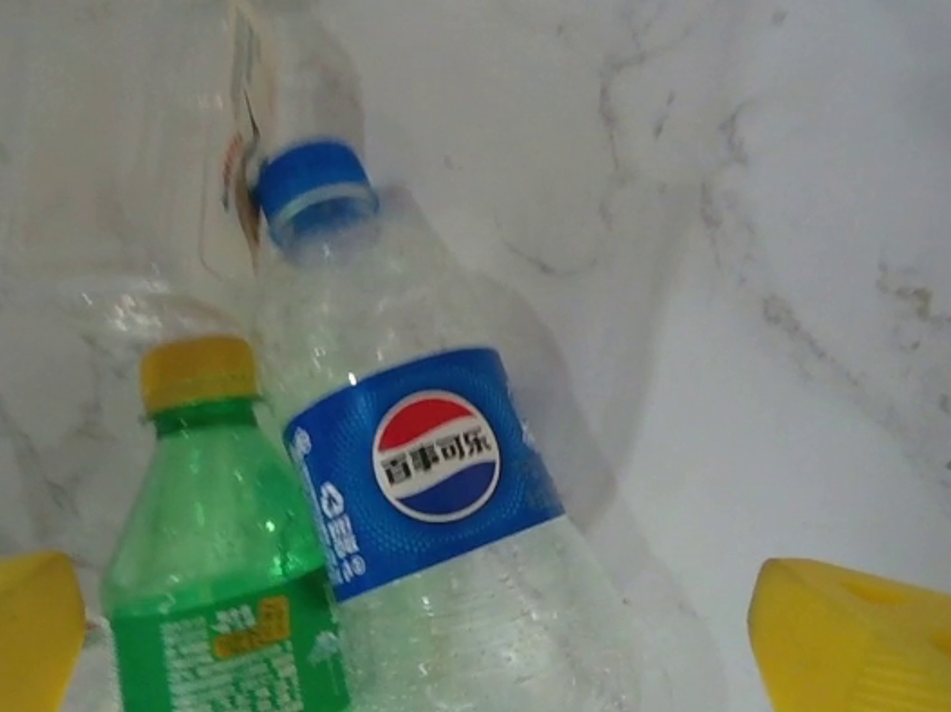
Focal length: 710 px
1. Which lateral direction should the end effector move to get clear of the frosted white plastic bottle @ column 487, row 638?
left
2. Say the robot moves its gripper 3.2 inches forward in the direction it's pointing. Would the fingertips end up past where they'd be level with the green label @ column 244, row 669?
yes
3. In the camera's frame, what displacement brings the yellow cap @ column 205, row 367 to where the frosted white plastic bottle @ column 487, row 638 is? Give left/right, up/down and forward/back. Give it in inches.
right by 3 inches, down by 2 inches and back by 1 inch
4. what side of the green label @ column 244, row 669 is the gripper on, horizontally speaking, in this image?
right
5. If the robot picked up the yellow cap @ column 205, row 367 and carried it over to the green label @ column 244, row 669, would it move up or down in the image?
down
